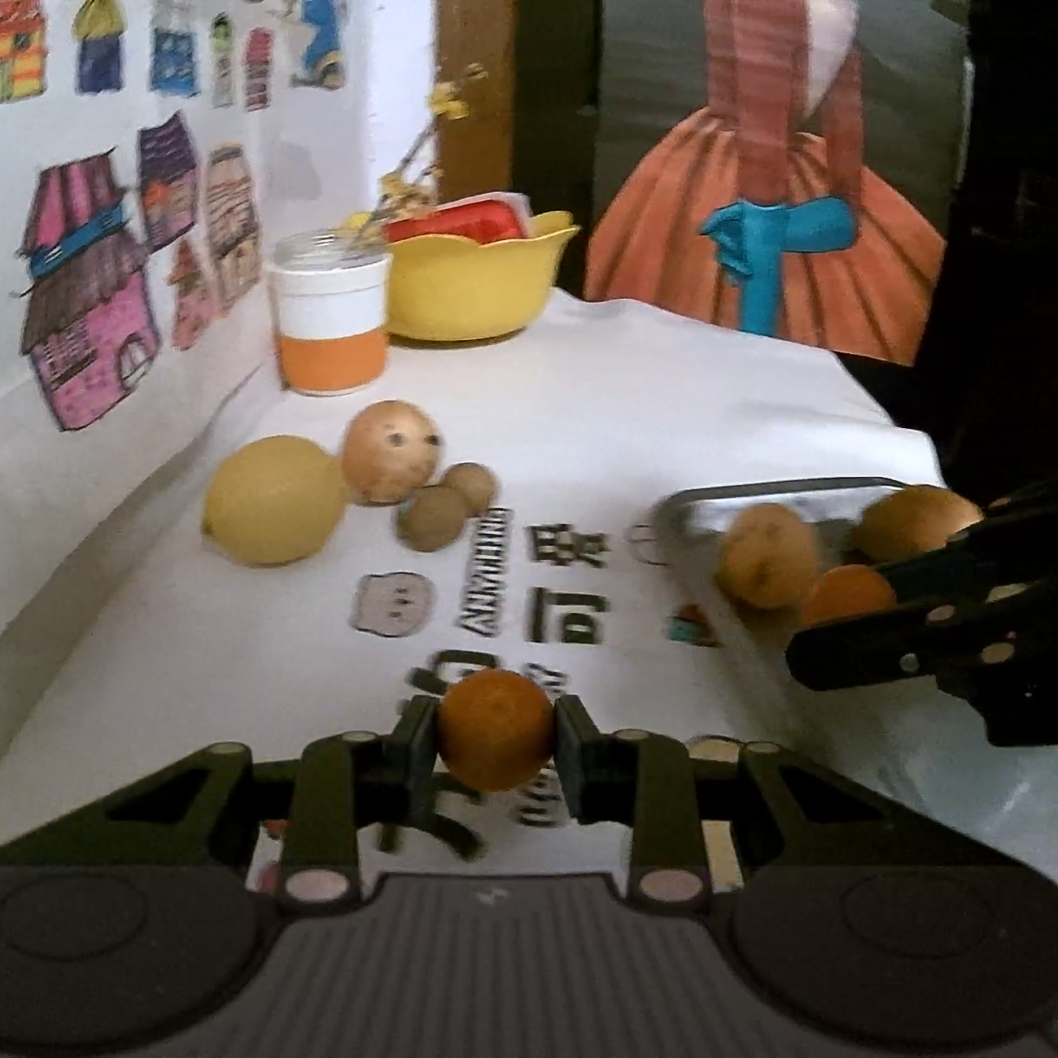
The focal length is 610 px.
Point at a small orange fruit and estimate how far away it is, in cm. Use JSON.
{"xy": [495, 739], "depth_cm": 14.0}
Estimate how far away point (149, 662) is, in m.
0.213
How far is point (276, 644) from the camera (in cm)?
22.7
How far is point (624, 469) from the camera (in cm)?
34.0
